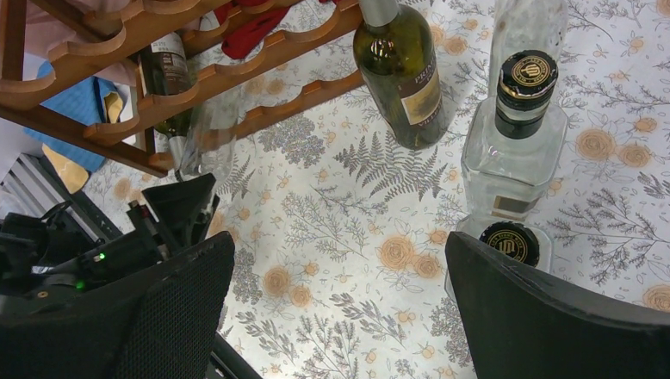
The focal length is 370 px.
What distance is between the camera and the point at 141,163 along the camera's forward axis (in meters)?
0.590

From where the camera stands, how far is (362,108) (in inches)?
21.43

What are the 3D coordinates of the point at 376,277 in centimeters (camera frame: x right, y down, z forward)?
(5.3, 11.2, 47.1)

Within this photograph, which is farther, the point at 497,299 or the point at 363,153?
the point at 363,153

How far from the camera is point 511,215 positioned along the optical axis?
1.206ft

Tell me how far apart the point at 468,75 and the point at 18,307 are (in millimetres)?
530

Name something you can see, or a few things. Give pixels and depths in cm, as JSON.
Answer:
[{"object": "dark bottle", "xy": [167, 68], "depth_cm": 59.9}]

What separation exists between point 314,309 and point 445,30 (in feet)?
1.415

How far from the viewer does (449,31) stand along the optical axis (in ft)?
1.744

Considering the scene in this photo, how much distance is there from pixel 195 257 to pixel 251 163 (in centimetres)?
48.5

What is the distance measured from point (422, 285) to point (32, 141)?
0.858 meters

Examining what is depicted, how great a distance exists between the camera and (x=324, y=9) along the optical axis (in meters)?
0.620

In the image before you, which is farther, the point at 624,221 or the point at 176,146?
the point at 176,146

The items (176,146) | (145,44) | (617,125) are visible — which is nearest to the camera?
(145,44)

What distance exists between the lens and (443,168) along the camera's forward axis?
480mm

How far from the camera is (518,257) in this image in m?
0.170

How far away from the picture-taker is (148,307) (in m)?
0.086

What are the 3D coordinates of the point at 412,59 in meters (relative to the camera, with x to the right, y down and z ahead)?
(0.068, -0.113, 0.324)
